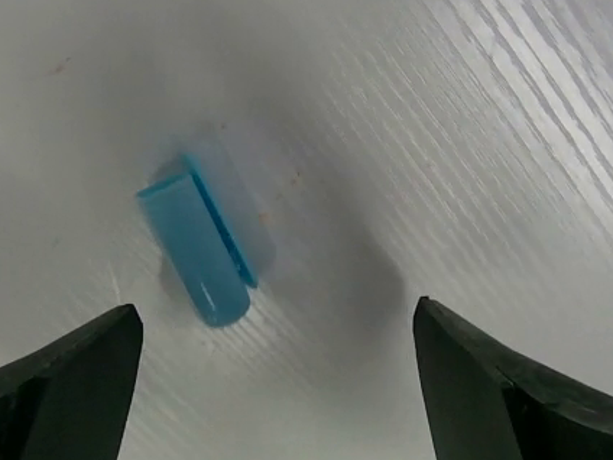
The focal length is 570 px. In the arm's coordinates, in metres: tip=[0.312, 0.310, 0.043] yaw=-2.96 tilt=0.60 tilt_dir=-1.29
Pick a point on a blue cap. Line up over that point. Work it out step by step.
Blue cap: at (172, 203)
Going straight down, the gripper lands at: (281, 292)
Gap right in the image: about -0.026 m
Gap up in the image: about 0.028 m
Image right, in the arm's axes = (cos(yaw), sin(yaw)) = (cos(-2.96), sin(-2.96)) = (-0.984, -0.181)
Image up, in the arm's axes = (-sin(yaw), cos(yaw)) = (0.181, -0.984)
Move = gap right * image right + gap up * image up = -0.026 * (-0.984, -0.181) + 0.028 * (0.181, -0.984) = (0.031, -0.023) m
New position = tip + move = (0.312, 0.310) + (0.031, -0.023) = (0.343, 0.287) m
Length of the move = sqrt(0.031^2 + (-0.023)^2) = 0.039 m
Already lined up (within 0.02 m)? 0.039 >= 0.02, so no
